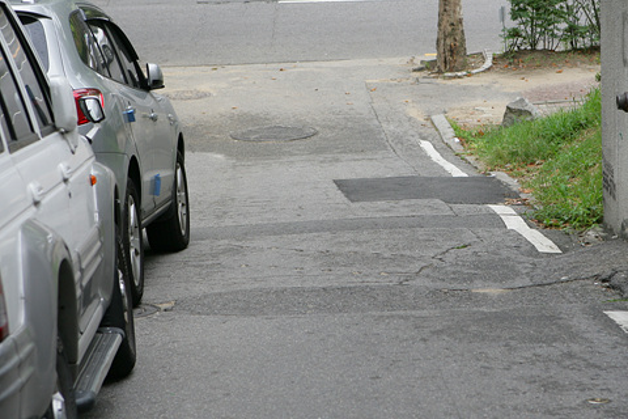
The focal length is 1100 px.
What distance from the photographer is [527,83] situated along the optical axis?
54.2ft

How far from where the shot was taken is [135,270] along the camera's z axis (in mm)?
6675

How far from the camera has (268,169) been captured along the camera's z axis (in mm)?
12570

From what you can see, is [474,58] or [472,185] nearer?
[472,185]

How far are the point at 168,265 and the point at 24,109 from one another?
391 centimetres

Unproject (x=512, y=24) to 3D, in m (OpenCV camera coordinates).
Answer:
(3.55, -3.32, 19.46)

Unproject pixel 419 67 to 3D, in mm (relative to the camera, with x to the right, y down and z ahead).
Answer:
(1750, -2361, 18165)

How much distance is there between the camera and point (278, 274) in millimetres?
7603

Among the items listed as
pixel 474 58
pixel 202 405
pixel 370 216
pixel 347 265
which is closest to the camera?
pixel 202 405

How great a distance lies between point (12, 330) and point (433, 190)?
8065 mm

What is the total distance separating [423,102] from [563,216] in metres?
7.10

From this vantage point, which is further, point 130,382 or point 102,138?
point 102,138

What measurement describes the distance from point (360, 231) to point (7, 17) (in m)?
4.73

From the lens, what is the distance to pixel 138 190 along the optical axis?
7092 mm

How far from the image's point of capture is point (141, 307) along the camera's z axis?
6837 millimetres

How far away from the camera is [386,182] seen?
11.4m

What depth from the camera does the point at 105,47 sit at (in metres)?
7.46

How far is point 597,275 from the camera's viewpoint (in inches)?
277

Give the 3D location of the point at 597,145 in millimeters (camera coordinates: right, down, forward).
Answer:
(2899, -647, 11095)

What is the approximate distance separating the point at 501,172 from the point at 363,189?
1847 mm

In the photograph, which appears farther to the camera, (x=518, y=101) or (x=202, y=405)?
(x=518, y=101)

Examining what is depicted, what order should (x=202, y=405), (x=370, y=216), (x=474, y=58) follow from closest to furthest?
(x=202, y=405) < (x=370, y=216) < (x=474, y=58)

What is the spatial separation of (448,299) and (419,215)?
2985 millimetres
